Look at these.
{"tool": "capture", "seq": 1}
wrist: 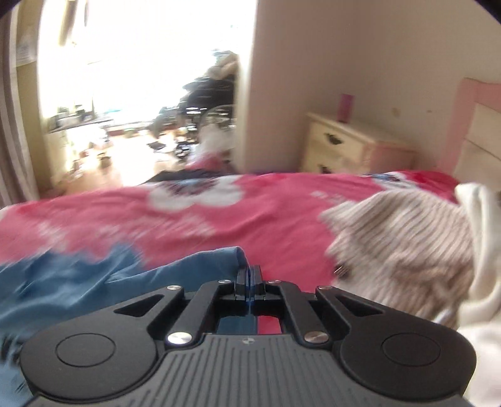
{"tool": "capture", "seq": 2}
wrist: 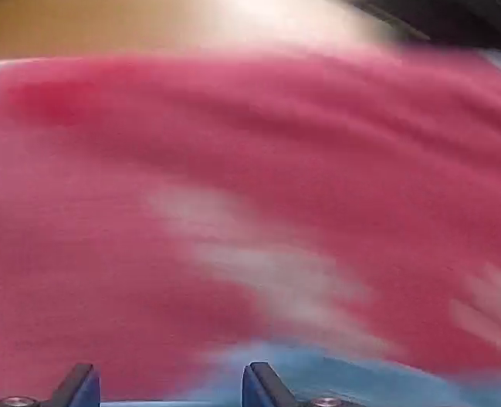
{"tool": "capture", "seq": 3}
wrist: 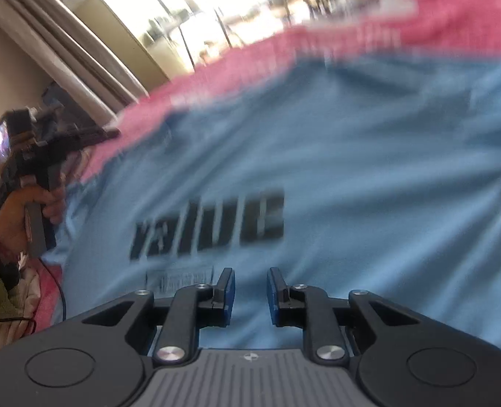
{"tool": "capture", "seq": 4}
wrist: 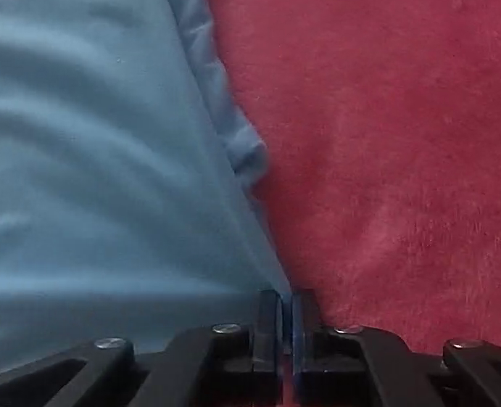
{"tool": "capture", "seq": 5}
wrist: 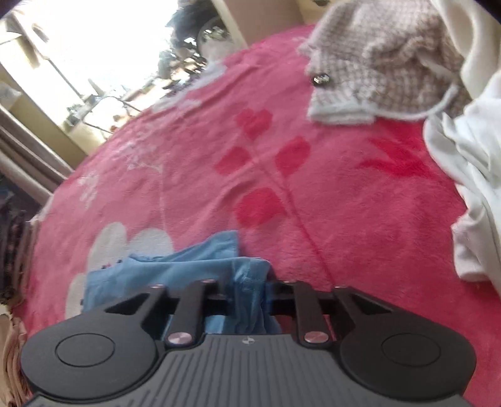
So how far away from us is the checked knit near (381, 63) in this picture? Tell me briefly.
Depth: 8.0 in.
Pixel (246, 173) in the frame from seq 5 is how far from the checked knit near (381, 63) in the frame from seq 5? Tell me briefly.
It's about 8.5 in.
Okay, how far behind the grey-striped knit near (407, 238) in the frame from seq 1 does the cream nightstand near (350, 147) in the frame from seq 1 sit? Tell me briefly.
Just about 27.1 in.
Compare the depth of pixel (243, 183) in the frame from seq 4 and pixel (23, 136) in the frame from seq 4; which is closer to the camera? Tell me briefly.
Pixel (243, 183) in the frame from seq 4, it seems.
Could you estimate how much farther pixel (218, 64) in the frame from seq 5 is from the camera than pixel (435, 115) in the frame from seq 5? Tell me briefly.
Pixel (218, 64) in the frame from seq 5 is farther by 11.7 in.
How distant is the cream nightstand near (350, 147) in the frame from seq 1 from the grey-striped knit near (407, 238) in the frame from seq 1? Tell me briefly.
~31.6 in
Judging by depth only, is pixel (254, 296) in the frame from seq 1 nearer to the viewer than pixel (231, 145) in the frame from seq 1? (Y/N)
Y
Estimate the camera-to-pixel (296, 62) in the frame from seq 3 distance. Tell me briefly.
Roughly 12.5 in from the viewpoint.
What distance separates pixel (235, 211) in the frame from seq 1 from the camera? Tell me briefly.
That's 15.8 in.
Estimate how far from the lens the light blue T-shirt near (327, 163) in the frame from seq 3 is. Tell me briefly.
Around 8.3 in.
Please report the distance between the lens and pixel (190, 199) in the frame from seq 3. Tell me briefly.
The camera is 10.4 in from pixel (190, 199) in the frame from seq 3.
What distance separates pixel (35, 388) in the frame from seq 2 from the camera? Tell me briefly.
About 8.5 in from the camera.
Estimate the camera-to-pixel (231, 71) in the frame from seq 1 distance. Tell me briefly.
Around 54.5 in.
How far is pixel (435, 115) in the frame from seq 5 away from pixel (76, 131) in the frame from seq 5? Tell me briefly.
Estimated: 87.1 in.
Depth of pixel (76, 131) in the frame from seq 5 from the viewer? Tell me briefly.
Depth: 59.3 in.
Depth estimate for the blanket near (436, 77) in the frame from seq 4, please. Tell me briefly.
The blanket near (436, 77) in the frame from seq 4 sits about 6.7 in away.
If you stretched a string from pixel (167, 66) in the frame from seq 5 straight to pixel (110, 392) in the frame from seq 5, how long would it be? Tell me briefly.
Straight line: 87.3 in.
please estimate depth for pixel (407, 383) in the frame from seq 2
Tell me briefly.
Maybe 8.8 in.
